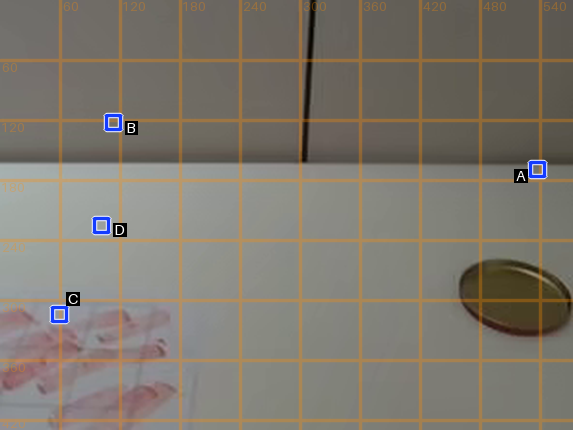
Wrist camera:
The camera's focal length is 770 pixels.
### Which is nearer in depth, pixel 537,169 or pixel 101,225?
Between pixel 537,169 and pixel 101,225, the one closer to the camera is pixel 101,225.

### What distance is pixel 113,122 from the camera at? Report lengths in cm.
Pixel 113,122 has a depth from the camera of 55 cm.

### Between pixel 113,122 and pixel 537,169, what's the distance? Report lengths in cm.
In the real scene, pixel 113,122 and pixel 537,169 are separated by 31 cm, point to point.

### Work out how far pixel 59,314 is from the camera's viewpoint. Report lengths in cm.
Pixel 59,314 sits 42 cm from the camera.

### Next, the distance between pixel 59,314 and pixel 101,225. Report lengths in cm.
Measured point to point, pixel 59,314 and pixel 101,225 are 9 cm apart.

